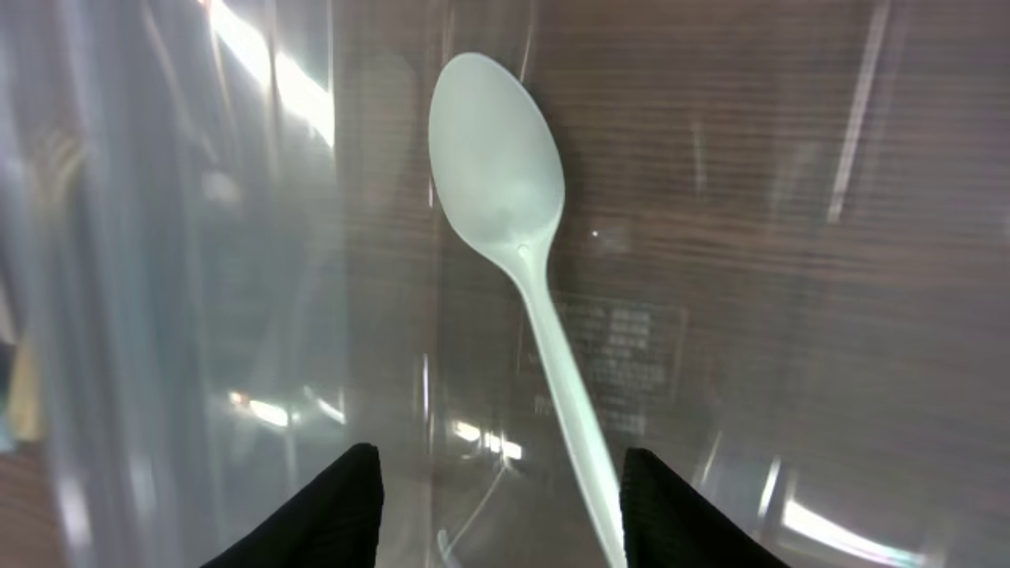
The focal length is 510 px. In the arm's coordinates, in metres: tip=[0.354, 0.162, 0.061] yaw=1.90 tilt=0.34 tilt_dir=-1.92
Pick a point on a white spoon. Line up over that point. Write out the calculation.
White spoon: at (496, 163)
Going straight down, the gripper lands at: (559, 350)
Offset right in the picture ~ -0.018 m
Offset up in the picture ~ 0.056 m
Picture right, in the arm's axes = (cos(yaw), sin(yaw)) = (cos(1.90), sin(1.90)) = (-0.323, 0.946)
Picture up, in the arm's axes = (-sin(yaw), cos(yaw)) = (-0.946, -0.323)
Move = offset right * picture right + offset up * picture up = -0.018 * (-0.323, 0.946) + 0.056 * (-0.946, -0.323) = (-0.047, -0.035) m
Goal = tip + move = (0.354, 0.162) + (-0.047, -0.035) = (0.307, 0.127) m
Distance to move = sqrt((-0.047)**2 + (-0.035)**2) = 0.059 m
Lined up before moving (within 0.02 m)? 0.059 >= 0.02, so no
